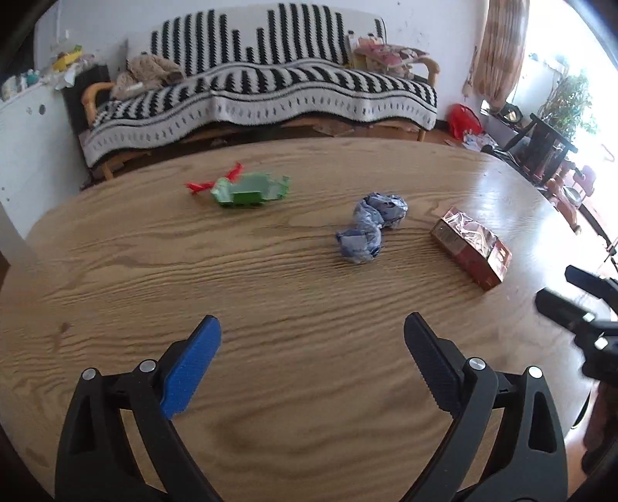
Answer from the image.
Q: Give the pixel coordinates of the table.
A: 270,294
